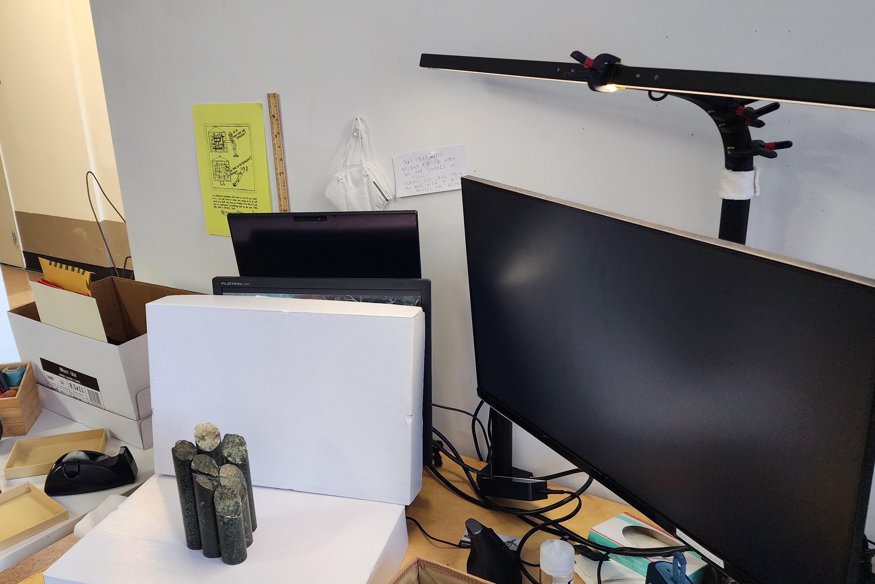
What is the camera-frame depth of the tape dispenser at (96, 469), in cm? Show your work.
Edge pixels: (46, 477), (137, 467)
Real span across the view: about 16.4 cm
Span in pixels = sqrt((137 - 46)^2 + (477 - 467)^2) = 92 px
Focal length: about 750 px
Depth = focal length * real span / span in pixels = 750 * 16.4 / 92 = 133.7 cm
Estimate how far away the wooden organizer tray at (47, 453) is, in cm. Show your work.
Edge pixels: (7, 460), (105, 446)
Real span across the view: about 19.8 cm
Span in pixels = sqrt((105 - 7)^2 + (460 - 446)^2) = 99 px
Depth = focal length * real span / span in pixels = 750 * 19.8 / 99 = 150.0 cm
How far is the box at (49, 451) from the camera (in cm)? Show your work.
Edge pixels: (7, 460), (105, 445)
Real span across the view: about 19.9 cm
Span in pixels = sqrt((105 - 7)^2 + (460 - 445)^2) = 99 px
Depth = focal length * real span / span in pixels = 750 * 19.9 / 99 = 150.8 cm
